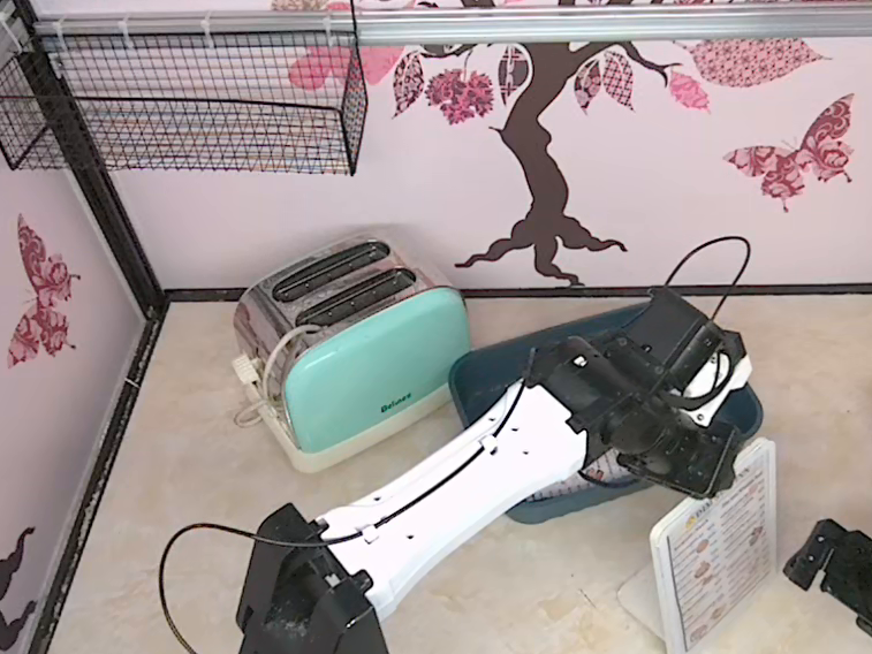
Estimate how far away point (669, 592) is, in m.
0.80
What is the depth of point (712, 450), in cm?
69.8
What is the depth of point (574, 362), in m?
0.59
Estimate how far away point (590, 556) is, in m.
0.96
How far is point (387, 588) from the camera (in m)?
0.49
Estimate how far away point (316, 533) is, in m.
0.50
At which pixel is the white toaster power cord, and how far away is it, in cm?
(258, 411), 106.4 cm
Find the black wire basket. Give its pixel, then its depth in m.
(286, 101), 0.815 m
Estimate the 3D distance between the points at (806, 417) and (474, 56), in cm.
62.5
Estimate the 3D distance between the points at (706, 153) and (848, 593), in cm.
62.4
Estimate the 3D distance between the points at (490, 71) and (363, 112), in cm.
16.5
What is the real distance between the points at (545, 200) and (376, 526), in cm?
76.1
